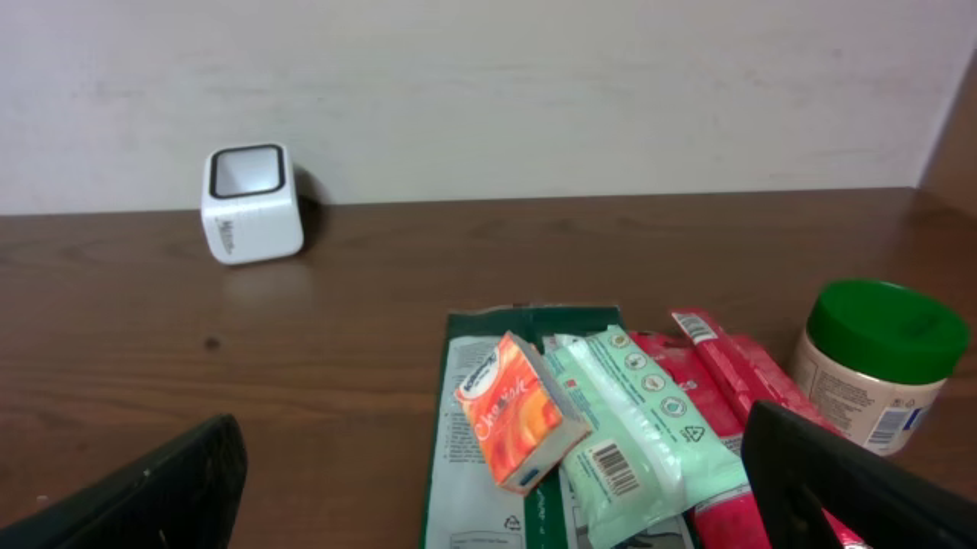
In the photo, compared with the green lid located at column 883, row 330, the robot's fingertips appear lower.
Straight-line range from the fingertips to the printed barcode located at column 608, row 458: 17 cm.
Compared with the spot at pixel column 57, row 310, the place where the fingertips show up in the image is lower.
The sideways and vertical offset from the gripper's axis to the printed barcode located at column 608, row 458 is 6 cm right and 11 cm down.
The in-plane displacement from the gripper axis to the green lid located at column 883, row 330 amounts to 21 cm right and 6 cm down.
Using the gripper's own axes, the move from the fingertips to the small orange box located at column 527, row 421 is 2 cm right, 10 cm down and 12 cm forward.
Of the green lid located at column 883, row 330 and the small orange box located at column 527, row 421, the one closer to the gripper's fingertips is the small orange box.
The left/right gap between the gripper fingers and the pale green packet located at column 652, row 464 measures 8 cm right.
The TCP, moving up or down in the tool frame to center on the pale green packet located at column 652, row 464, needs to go 11 cm down.
